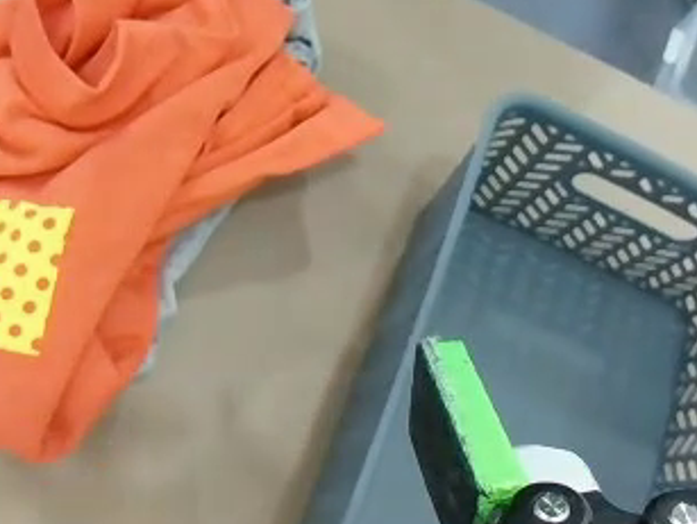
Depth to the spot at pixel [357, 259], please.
48.9 cm
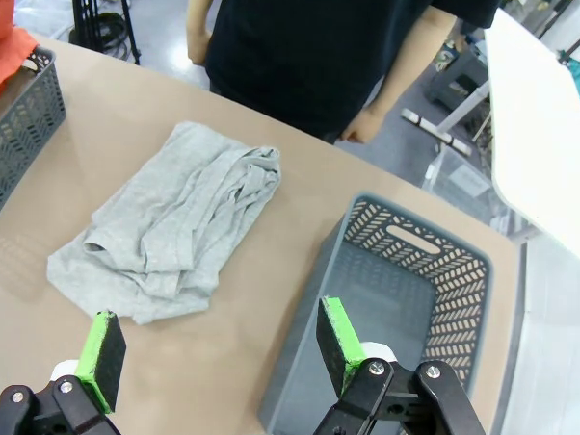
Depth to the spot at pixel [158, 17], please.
180.2 cm
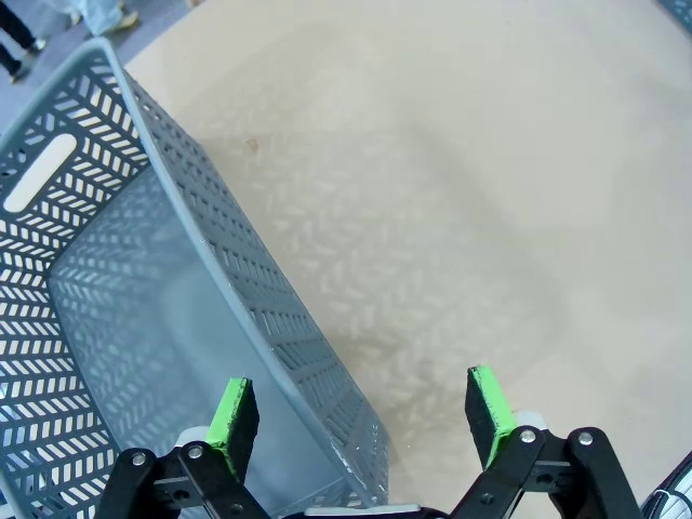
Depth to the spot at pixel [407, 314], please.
24.5 cm
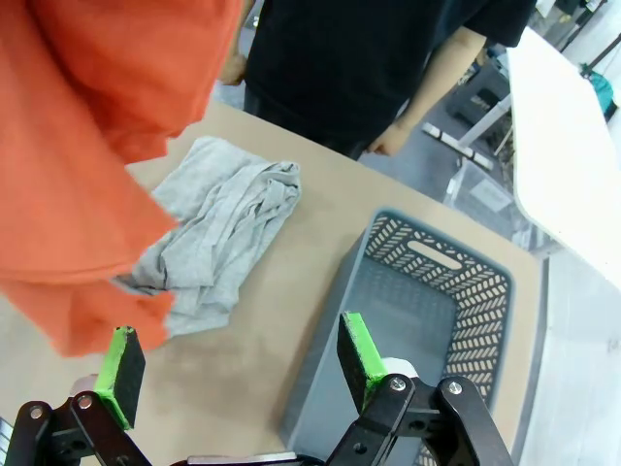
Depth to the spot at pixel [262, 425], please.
39.8 cm
